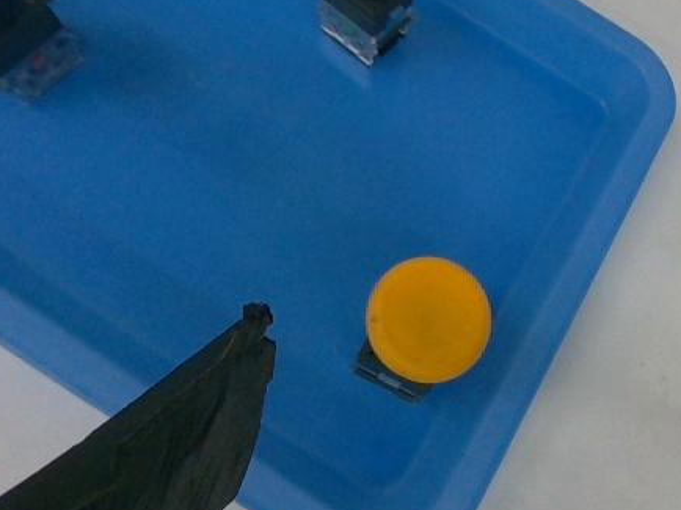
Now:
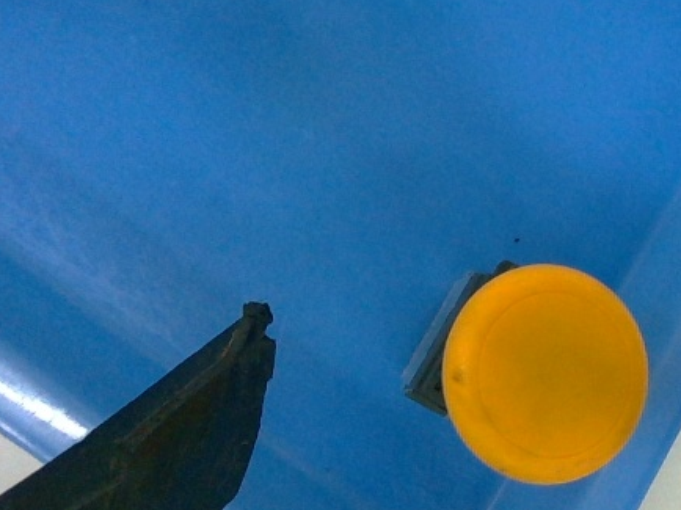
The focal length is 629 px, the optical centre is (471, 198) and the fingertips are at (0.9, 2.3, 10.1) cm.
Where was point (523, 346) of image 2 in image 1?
[412, 300]
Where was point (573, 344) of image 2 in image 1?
[442, 299]
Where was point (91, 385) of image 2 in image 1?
[136, 368]
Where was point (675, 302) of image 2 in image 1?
[537, 299]
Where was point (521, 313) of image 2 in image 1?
[410, 282]
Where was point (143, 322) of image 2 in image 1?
[167, 337]
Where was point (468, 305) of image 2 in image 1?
[379, 282]
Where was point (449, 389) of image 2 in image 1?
[369, 327]
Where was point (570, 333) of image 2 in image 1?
[440, 293]
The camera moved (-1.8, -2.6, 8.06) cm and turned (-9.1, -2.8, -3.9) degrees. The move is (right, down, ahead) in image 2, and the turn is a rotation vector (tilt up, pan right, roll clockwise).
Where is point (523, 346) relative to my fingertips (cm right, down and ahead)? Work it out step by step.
Same point in image 1: (412, 300)
Lens distortion: small
Without the rotation = (412, 300) rotated by (9.1, 2.8, 3.9) degrees = (440, 196)
Disparity in y = 196 − 346 = -150 px
Pixels from centre = 196 − 198 = -2 px
Depth = (focal length × move down − pixels from centre × move ahead) ÷ disparity = (629 × (-2.6) − (-2) × 8.06) ÷ (-150) = (-1635.4 − (-16.12)) ÷ (-150) = -1619.28 ÷ (-150) = 10.8 cm
Right of the camera = (x − centre x) × depth ÷ focal length = (523 − 471) × 10.8 ÷ 629 = 0.9 cm
Down from the camera = (y − centre y) × depth ÷ focal length = (346 − 198) × 10.8 ÷ 629 = 2.5 cm
From the fingertips = (right, down, depth) − fingertips = (0.9, 2.5, 10.8) − (0.9, 2.3, 10.1) = (0.0, 0.2, 0.7) cm
If I closed now, would that point be between the fingertips? yes
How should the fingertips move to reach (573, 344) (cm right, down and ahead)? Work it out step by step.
Same point in image 1: (442, 299)
Lens distortion: small
Without the rotation = (442, 299) rotated by (9.1, 2.8, 3.9) degrees = (470, 197)
Disparity in y = 197 − 344 = -147 px
Pixels from centre = 197 − 198 = -1 px
Depth = (focal length × move down − pixels from centre × move ahead) ÷ disparity = (629 × (-2.6) − (-1) × 8.06) ÷ (-147) = (-1635.4 − (-8.06)) ÷ (-147) = -1627.34 ÷ (-147) = 11.1 cm
Right of the camera = (x − centre x) × depth ÷ focal length = (573 − 471) × 11.1 ÷ 629 = 1.8 cm
Down from the camera = (y − centre y) × depth ÷ focal length = (344 − 198) × 11.1 ÷ 629 = 2.6 cm
From the fingertips = (right, down, depth) − fingertips = (1.8, 2.6, 11.1) − (0.9, 2.3, 10.1) = (0.9, 0.3, 1.0) cm
If I closed now, would that point be between the fingertips? maybe
